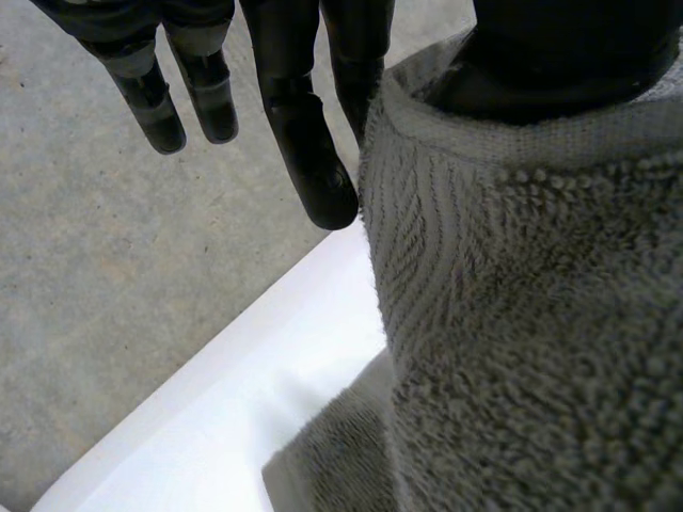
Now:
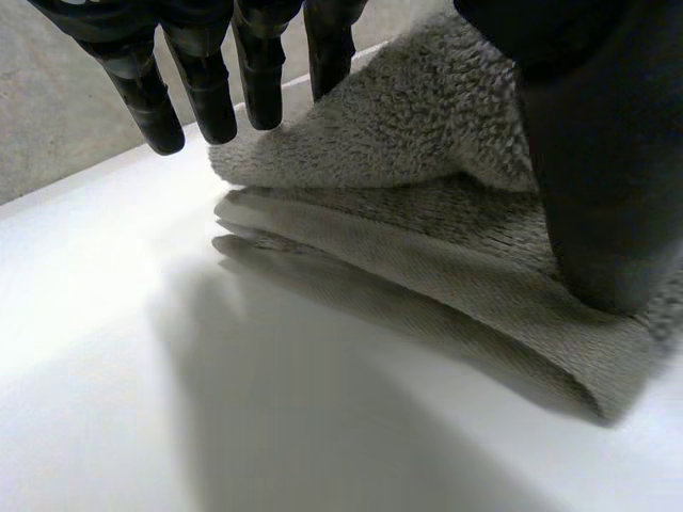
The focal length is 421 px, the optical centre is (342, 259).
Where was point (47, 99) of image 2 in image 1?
[249, 212]
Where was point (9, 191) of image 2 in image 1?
[231, 310]
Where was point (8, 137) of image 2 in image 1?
[223, 257]
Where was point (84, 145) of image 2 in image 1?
[284, 247]
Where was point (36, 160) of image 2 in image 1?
[248, 273]
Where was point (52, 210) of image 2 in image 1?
[327, 307]
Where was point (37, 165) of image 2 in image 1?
[250, 278]
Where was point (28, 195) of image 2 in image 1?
[251, 309]
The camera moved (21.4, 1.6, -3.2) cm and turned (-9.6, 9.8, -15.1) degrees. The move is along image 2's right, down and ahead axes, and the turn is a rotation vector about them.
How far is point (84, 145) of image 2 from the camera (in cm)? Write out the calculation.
In image 1: (284, 247)
Lens distortion: small
Corrected for the turn = (284, 247) rotated by (9.6, -9.8, 15.1) degrees = (222, 149)
Disparity in x = 222 - 84 = 138 px
Pixels from centre = 222 - 342 = -120 px
Depth = (focal length · move right - pixels from centre · move ahead) / disparity = (421 · 21.4 - (-120) · (-3.2)) / 138 = (9009.4 - 384) / 138 = 8625.4 / 138 = 62.5 cm
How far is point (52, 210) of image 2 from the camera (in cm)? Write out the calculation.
In image 1: (327, 307)
Lens distortion: small
Corrected for the turn = (327, 307) rotated by (9.6, -9.8, 15.1) degrees = (252, 222)
Disparity in x = 252 - 52 = 200 px
Pixels from centre = 252 - 342 = -90 px
Depth = (focal length · move right - pixels from centre · move ahead) / disparity = (421 · 21.4 - (-90) · (-3.2)) / 200 = (9009.4 - 288) / 200 = 8721.4 / 200 = 43.6 cm
